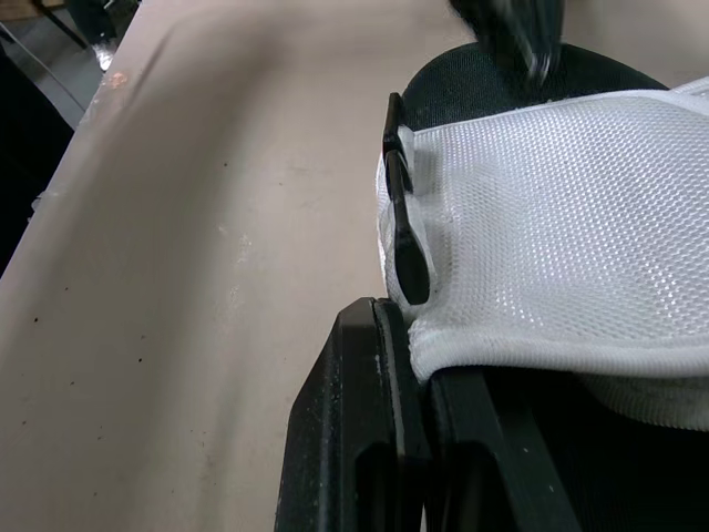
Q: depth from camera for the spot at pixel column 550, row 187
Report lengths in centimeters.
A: Approximately 9.6 centimeters.
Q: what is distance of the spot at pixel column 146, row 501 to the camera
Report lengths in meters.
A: I'd say 0.113 meters.
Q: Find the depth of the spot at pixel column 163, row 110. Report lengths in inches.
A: It's 9.2 inches away.
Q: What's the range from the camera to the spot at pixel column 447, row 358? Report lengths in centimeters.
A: Roughly 6.4 centimeters.
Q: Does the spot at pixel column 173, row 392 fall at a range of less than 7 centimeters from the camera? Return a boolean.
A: False
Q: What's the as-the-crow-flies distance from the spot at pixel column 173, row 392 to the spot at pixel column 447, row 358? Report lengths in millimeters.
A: ~98 millimeters
